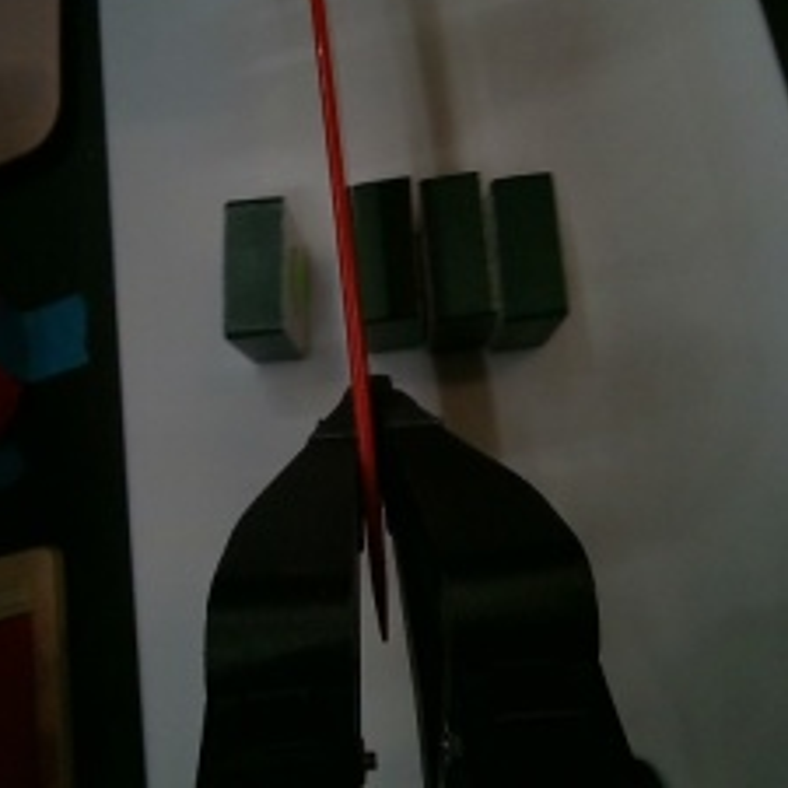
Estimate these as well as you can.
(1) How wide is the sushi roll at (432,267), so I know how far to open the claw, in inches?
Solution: 0.7 in
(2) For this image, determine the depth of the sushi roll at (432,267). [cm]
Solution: 16.7 cm
